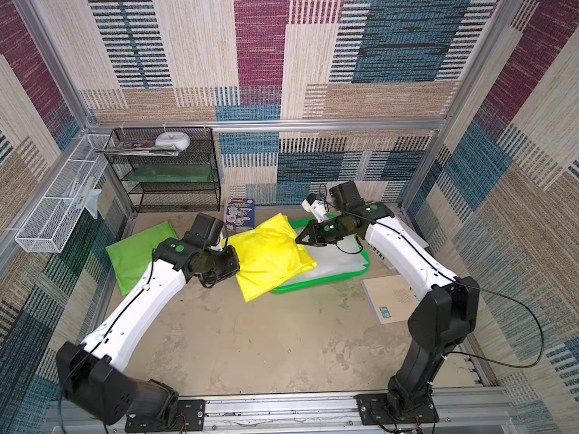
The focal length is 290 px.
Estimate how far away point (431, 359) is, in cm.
53.9
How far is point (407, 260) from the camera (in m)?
0.529
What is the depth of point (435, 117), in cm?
96.1
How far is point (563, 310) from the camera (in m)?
0.623
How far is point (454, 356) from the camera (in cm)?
84.4
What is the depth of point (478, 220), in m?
0.859
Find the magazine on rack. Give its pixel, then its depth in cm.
(131, 147), 93.9 cm
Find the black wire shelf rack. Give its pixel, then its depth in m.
(166, 169), 1.080 m
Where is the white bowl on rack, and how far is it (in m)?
(180, 140), 0.901 m
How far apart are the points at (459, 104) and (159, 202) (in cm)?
114.4
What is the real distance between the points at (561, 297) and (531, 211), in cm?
20.4
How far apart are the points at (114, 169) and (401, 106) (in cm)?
103.6
